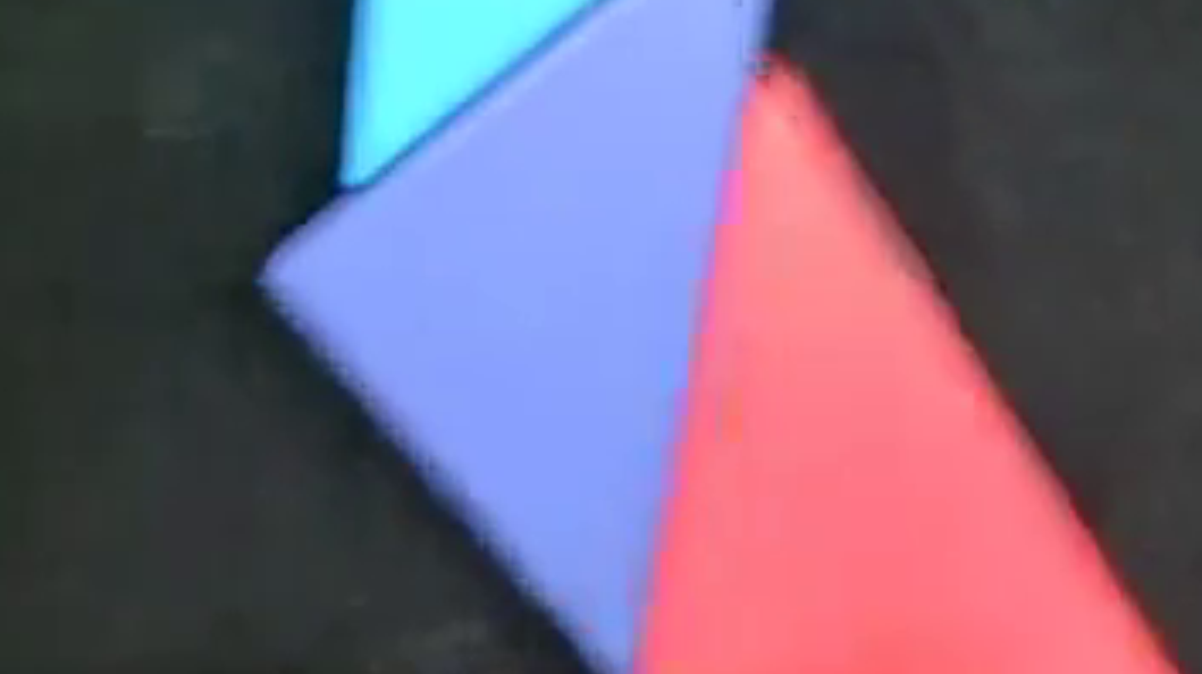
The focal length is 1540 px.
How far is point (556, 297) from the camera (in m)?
0.13
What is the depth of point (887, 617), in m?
0.15
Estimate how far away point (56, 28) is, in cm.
12.2
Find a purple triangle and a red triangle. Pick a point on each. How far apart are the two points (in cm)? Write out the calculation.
Purple triangle: at (502, 294), depth ≈ 13.1 cm
Red triangle: at (900, 662), depth ≈ 15.1 cm
Offset in the image plane ≈ 5.0 cm
Depth offset = 15.1 - 13.1 = 2.0 cm
Distance = sqrt(offset in the image plane^2 + depth offset^2) = sqrt(5.0^2 + 2.0^2) = 5.4 cm
